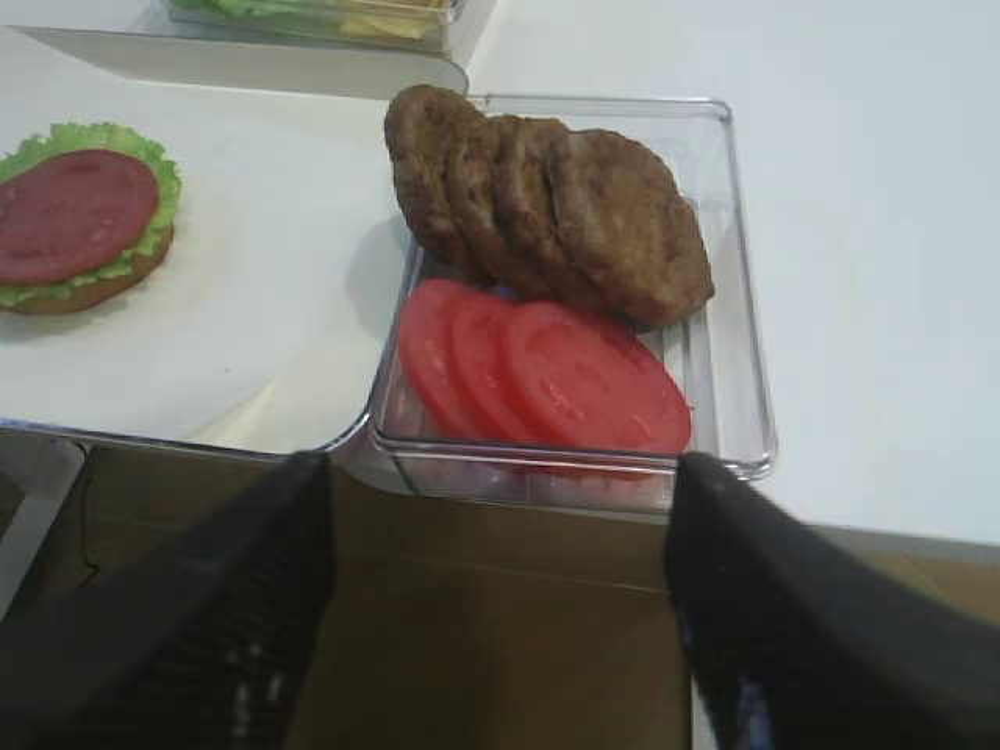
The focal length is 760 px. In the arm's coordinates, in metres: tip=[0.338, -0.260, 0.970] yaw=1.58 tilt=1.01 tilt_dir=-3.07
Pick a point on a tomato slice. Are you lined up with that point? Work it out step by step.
Tomato slice: pixel (591, 389)
Where the gripper would land if lowered vertically: (545, 710)
Gap right in the image ~ 0.021 m
Gap up in the image ~ 0.102 m
Image right, in the arm's axes = (cos(yaw), sin(yaw)) = (cos(1.58), sin(1.58)) = (-0.009, 1.000)
Image up, in the arm's axes = (-sin(yaw), cos(yaw)) = (-1.000, -0.009)
Move = gap right * image right + gap up * image up = 0.021 * (-0.009, 1.000) + 0.102 * (-1.000, -0.009) = (-0.102, 0.020) m
Target = tip + move = (0.338, -0.260) + (-0.102, 0.020) = (0.236, -0.240) m
Length of the move = sqrt((-0.102)**2 + 0.020**2) = 0.104 m
Lined up (within 0.02 m)? 0.104 >= 0.02, so no
